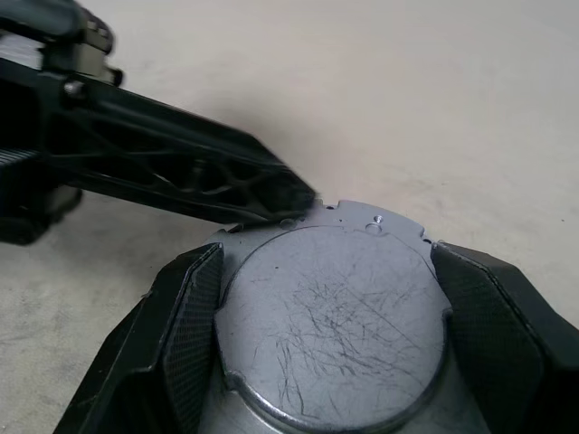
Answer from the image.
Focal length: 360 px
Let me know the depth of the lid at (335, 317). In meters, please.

0.087 metres

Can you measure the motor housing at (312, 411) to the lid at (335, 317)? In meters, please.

0.022 metres

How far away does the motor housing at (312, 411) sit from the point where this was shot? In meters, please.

0.072 metres

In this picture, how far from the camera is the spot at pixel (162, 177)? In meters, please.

0.093 metres

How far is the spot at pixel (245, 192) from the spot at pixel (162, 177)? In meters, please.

0.022 metres

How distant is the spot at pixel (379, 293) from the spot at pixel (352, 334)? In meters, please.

0.014 metres

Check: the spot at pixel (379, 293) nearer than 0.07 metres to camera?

no

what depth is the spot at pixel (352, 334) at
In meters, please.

0.083 metres

